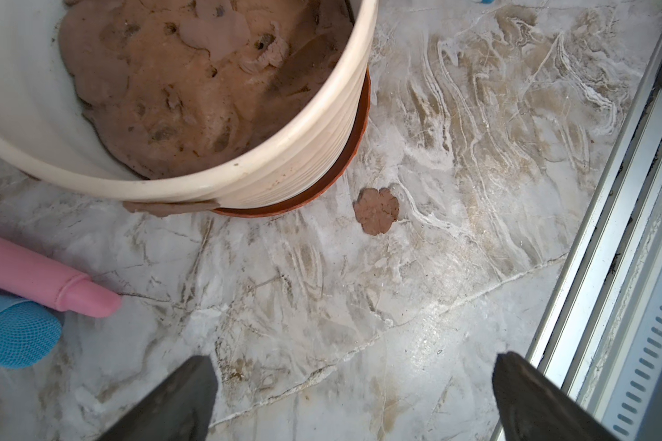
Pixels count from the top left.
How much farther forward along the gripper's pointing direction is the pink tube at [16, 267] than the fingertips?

13.5cm.

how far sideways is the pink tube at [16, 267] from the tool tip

Left 27.9cm.

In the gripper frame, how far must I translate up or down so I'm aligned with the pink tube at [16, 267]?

Down 6.9cm.

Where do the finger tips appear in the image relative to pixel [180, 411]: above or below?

Above.

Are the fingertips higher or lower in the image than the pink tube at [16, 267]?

Lower.

